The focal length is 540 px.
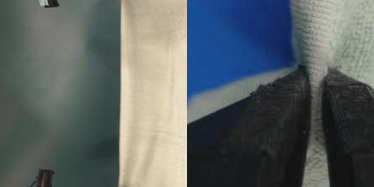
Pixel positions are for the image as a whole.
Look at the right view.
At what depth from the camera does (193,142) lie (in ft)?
0.324

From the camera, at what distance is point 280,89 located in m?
0.135

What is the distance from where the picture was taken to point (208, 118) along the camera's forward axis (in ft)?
0.375

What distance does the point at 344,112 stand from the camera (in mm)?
116

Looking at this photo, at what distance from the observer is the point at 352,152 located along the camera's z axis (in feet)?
0.309

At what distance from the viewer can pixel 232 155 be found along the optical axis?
0.300 feet

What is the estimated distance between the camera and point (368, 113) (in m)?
0.115

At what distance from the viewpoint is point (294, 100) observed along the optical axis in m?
0.126

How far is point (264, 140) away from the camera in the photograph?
100mm
